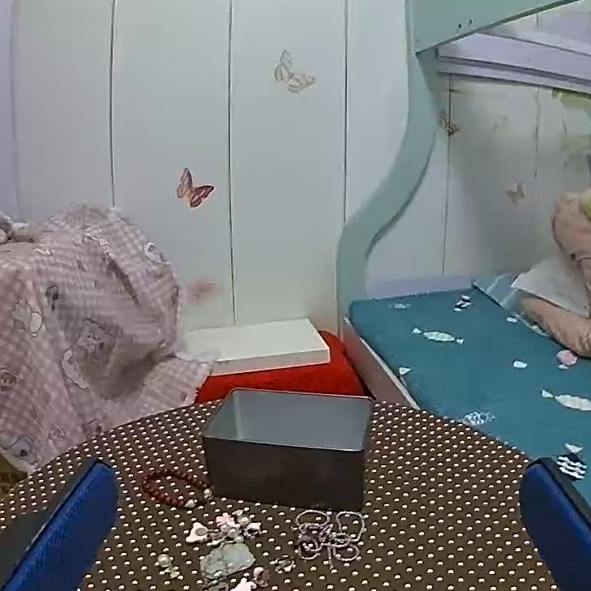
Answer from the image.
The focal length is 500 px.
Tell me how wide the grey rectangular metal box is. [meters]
0.137
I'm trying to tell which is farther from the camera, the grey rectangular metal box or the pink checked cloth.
pink checked cloth
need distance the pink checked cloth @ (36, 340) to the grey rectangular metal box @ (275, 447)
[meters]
0.696
